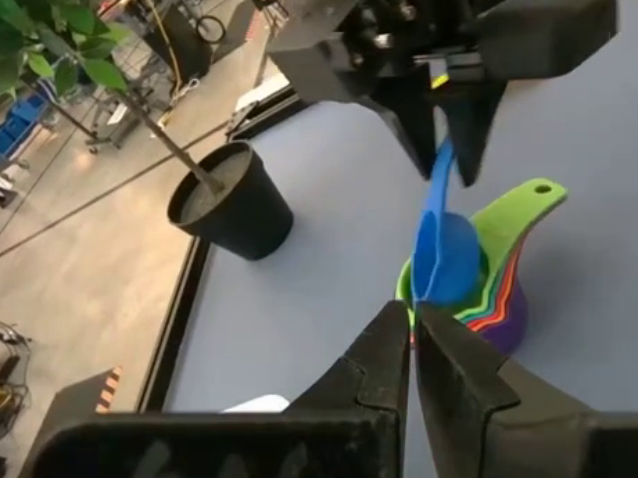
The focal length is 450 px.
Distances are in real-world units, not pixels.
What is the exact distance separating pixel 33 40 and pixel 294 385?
1.114 ft

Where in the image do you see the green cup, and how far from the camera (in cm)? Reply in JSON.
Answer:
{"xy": [516, 215], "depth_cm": 28.5}

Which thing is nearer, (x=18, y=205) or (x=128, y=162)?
(x=128, y=162)

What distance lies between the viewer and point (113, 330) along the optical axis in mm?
2685

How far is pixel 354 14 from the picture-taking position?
0.186 meters

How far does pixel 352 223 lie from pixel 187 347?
0.235 meters

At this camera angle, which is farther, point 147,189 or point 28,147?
point 28,147

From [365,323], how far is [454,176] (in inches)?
6.62

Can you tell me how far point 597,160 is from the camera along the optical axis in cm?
34.3

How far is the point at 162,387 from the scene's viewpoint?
49.9cm

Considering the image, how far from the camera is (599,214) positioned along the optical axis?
31.4 cm

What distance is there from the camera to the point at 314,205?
0.545 metres

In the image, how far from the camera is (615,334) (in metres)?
0.260

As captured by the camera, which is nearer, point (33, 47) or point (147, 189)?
point (33, 47)

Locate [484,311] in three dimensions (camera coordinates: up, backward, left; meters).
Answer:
(-0.043, -0.260, -0.100)

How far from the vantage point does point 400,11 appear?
0.680 feet

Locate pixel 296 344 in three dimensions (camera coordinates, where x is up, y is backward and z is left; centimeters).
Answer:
(-9.8, -42.4, 2.0)

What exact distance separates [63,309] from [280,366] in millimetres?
3351
